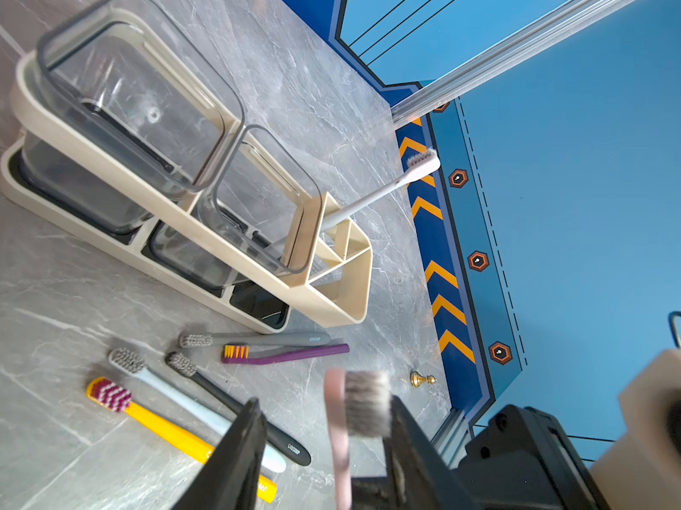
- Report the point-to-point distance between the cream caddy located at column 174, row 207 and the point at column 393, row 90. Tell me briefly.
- Looks like 736 millimetres.
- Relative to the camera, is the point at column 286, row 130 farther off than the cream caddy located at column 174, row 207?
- yes
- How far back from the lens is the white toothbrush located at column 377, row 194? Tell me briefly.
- Somewhere near 221 millimetres.
